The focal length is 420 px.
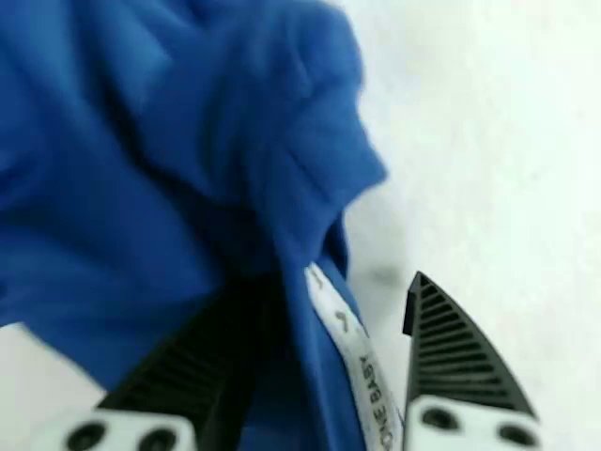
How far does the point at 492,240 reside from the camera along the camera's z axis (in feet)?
0.399

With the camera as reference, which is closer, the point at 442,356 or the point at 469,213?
the point at 442,356

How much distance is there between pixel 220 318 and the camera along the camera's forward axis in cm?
10.8

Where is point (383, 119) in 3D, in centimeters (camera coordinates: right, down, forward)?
(2.4, -3.1, 12.3)

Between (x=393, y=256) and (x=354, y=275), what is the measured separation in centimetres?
1.3

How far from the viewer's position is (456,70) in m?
0.118

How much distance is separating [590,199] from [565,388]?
5.4 cm

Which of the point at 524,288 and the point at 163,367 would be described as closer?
the point at 163,367

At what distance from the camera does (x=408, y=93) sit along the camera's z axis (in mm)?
121

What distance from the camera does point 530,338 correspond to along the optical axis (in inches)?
4.83

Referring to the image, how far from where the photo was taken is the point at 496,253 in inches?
4.80

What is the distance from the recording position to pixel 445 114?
12.0 centimetres

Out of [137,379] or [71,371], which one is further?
[71,371]

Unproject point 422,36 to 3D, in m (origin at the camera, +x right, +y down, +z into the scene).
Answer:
(0.034, -0.053, 0.119)

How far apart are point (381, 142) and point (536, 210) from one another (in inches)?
1.84

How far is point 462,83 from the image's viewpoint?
11.8 centimetres

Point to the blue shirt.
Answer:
(169, 169)
